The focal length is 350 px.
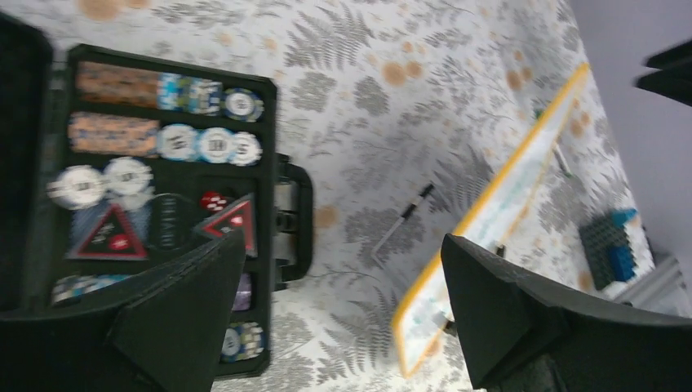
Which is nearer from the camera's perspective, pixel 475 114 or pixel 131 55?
pixel 131 55

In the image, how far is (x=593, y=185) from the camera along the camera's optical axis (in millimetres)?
709

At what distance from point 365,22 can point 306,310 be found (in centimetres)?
43.1

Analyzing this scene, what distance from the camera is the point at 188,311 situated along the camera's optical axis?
97 mm

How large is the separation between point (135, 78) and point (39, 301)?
0.724ft

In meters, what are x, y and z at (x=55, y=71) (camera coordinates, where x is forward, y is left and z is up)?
(0.329, 0.278, 0.122)

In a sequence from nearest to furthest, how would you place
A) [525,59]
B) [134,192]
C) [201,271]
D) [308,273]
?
[201,271] → [134,192] → [308,273] → [525,59]

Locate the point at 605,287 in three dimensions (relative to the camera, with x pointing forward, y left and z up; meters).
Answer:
(0.681, -0.507, -0.173)

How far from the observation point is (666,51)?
20.08 inches

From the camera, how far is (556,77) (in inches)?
27.57

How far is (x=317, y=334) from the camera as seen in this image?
451 mm

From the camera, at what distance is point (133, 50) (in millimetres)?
404

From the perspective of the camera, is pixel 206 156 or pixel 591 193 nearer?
pixel 206 156

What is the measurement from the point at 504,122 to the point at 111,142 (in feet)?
1.949

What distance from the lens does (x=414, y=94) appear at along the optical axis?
1.825 ft

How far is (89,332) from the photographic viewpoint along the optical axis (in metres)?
0.061

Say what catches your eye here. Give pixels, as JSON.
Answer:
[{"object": "whiteboard", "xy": [506, 204]}]

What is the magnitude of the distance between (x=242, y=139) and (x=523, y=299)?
35.9 centimetres
